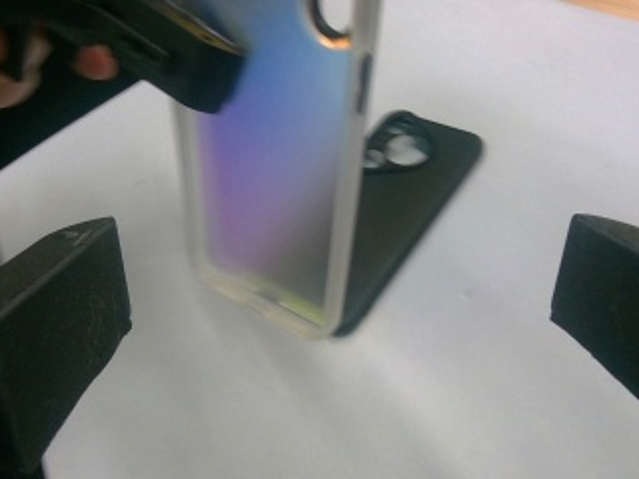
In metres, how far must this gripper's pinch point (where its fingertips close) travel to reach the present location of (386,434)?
0.132

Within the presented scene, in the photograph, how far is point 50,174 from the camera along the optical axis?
411 millimetres

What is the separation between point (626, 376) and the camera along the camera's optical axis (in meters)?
0.076

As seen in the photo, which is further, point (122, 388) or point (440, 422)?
point (122, 388)

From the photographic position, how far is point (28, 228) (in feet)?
1.225

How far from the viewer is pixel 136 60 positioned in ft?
0.438

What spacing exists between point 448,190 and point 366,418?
0.142 m

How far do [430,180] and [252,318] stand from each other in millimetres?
140

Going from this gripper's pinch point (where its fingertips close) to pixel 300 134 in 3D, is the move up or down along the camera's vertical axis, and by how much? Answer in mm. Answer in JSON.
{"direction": "up", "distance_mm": 40}

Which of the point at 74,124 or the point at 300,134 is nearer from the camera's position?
the point at 300,134

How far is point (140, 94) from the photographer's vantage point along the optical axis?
45.3 cm

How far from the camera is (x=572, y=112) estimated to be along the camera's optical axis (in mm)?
291

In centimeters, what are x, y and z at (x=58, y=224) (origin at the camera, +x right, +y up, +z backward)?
(-22.3, 1.3, -36.5)

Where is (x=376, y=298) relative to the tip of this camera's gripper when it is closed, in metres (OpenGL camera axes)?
(0.026, -0.027, -0.137)

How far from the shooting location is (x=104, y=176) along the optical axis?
15.20 inches

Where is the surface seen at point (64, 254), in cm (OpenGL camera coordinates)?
(-4.1, -0.2, -6.8)

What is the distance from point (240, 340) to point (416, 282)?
108mm

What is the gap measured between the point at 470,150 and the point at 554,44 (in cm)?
13.2

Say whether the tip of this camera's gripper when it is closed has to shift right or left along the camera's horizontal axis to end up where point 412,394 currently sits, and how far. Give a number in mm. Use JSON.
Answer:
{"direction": "right", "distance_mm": 40}

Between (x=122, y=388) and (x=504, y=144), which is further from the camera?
(x=504, y=144)

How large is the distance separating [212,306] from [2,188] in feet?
0.987

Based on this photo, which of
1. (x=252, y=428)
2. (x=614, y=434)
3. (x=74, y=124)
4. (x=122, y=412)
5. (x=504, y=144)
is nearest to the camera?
(x=614, y=434)

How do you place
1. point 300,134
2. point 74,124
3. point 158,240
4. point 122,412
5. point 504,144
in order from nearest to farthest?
point 300,134 → point 122,412 → point 504,144 → point 158,240 → point 74,124

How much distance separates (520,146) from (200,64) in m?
0.229

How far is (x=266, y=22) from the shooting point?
125 millimetres

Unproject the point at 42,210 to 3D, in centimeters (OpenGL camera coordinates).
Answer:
(-24.8, 2.6, -38.1)

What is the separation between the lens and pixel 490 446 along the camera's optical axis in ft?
0.639
